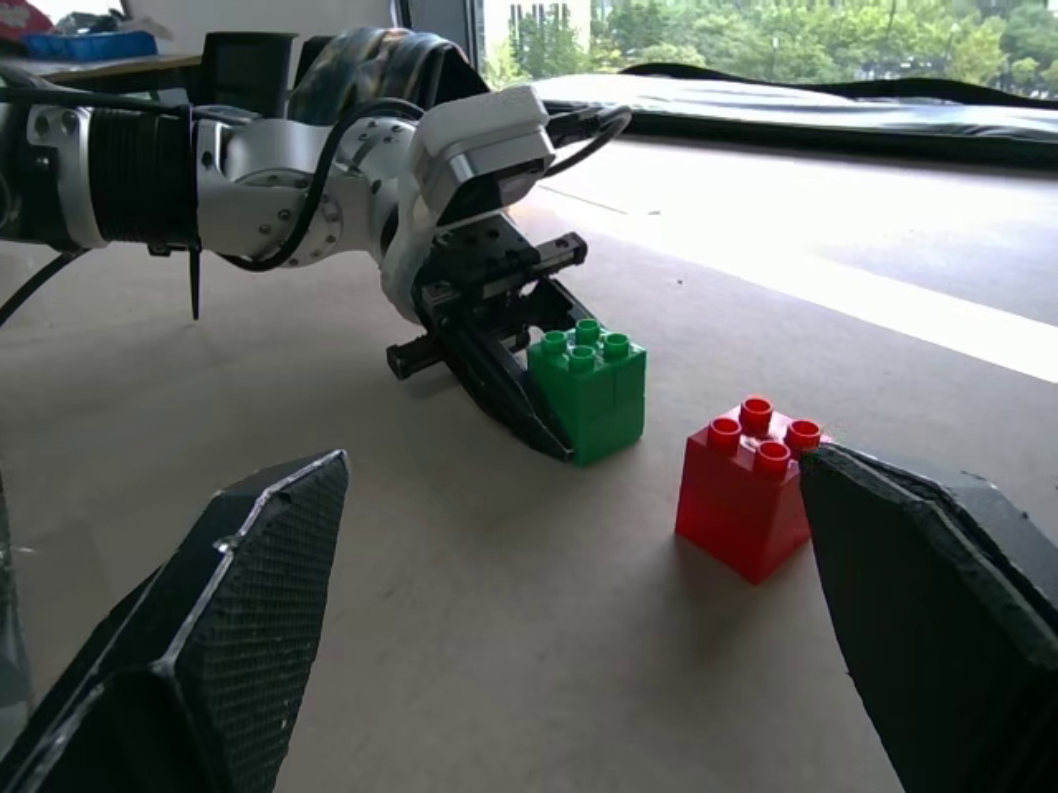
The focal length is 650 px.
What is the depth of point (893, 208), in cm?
46.3
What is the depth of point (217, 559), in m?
0.07
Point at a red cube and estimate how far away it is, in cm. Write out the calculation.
Position in the image: (748, 483)
Edges: (736, 571), (760, 396)
Size in the image = sqrt((760 - 736)^2 + (571 - 396)^2) = 177 px
Actual size ≈ 5.2 cm
Distance = focal length * actual size / size in the image = 650 * 5.2 / 177 = 19.1 cm
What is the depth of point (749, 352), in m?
0.30
